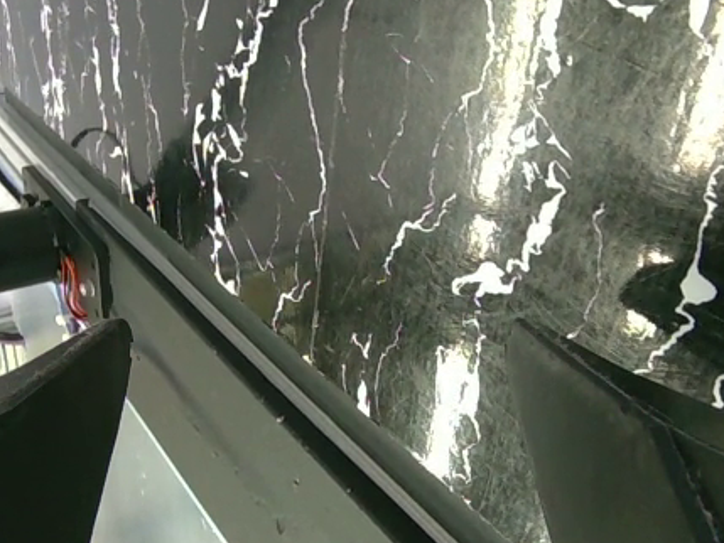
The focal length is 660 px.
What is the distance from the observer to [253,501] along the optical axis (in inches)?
13.53

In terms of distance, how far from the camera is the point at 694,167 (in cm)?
13.8

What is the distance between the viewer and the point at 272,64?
0.813ft

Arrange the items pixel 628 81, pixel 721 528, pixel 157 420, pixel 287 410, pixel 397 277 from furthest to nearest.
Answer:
1. pixel 157 420
2. pixel 287 410
3. pixel 397 277
4. pixel 628 81
5. pixel 721 528

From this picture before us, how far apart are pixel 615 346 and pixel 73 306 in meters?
0.464

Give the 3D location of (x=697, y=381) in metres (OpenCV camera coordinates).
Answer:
(0.073, 0.024, 0.148)

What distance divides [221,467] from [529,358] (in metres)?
0.272

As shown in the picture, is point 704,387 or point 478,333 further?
point 478,333

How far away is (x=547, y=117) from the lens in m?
0.161

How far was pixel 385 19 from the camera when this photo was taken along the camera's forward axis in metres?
0.196

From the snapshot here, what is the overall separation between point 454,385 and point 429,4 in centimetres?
11.3

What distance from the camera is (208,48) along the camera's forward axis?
0.928ft

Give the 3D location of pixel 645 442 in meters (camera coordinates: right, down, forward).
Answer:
(0.037, 0.023, 0.090)

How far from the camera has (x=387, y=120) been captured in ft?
0.673

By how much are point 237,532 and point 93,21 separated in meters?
0.313

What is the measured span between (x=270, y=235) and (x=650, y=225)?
6.46 inches

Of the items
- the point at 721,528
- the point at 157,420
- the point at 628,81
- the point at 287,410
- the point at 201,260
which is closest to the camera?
the point at 721,528

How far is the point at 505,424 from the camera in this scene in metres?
0.196

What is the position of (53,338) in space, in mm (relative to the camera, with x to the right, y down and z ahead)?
(-316, 68, 659)

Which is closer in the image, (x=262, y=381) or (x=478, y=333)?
(x=478, y=333)

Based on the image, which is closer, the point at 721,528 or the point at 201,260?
the point at 721,528

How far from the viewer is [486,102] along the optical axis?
6.86 inches

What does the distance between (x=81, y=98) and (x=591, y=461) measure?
42.5 cm
